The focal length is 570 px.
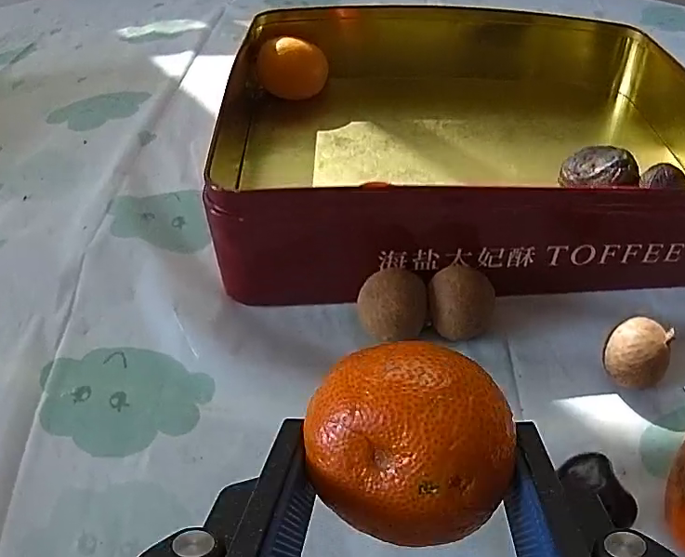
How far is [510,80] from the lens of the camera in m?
0.332

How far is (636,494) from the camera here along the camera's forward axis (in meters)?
0.152

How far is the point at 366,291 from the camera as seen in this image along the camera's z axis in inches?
7.51

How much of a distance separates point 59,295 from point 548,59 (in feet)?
0.987

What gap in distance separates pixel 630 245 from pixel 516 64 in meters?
0.177

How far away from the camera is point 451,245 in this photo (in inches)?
7.60

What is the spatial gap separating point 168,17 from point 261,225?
343mm

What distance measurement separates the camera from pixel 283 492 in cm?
9.2

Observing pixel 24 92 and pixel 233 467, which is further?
pixel 24 92

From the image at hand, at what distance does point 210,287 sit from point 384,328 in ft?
0.238

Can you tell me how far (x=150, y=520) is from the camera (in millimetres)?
154

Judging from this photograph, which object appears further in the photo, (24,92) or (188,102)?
(24,92)

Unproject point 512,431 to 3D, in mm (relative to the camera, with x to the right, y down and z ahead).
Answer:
(31, 29, 100)

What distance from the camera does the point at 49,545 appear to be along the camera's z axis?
14.6 centimetres

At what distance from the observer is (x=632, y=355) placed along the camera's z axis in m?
0.169

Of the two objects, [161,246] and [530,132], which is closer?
[161,246]

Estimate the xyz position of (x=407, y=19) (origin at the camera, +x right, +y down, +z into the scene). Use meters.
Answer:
(0.035, -0.150, 0.306)
